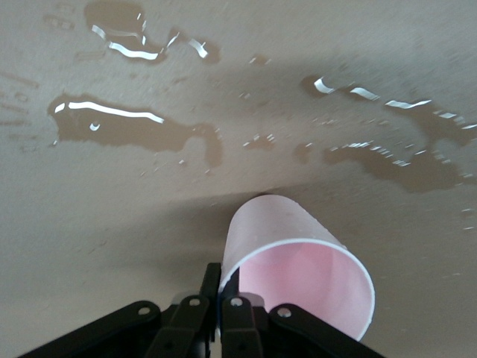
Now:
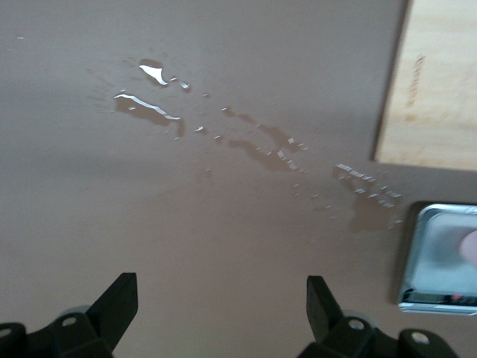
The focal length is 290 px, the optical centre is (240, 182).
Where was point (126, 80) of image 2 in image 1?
[65, 66]
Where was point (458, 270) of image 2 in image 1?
out of view
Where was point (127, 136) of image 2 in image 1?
[101, 190]
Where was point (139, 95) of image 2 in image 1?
[103, 93]
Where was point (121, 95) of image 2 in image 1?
[65, 103]
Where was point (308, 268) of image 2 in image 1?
out of view
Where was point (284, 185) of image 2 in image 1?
[444, 215]
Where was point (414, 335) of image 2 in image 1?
on the gripper
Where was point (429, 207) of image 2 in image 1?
out of view
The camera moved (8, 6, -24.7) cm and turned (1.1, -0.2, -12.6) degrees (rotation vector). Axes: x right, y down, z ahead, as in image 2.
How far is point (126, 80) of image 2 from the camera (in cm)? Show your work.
Same point in image 1: (65, 66)
Lens distortion: small
With the camera's turn undone = (65, 66) rotated by (-1.1, 0.2, 12.6) degrees = (96, 38)
Parallax in y = 38 − 80 = -42 px
Pixels from centre = 38 − 182 = -144 px
Depth = (focal length × move down − pixels from centre × move ahead) ÷ parallax = (290 × 6 − (-144) × (-24.7)) ÷ (-42) = (1740 − 3556.8) ÷ (-42) = -1816.8 ÷ (-42) = 43.3 cm
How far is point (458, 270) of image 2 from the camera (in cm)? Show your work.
Same point in image 1: out of view, so can't triangulate
Depth by eye ≈ 46.3 cm
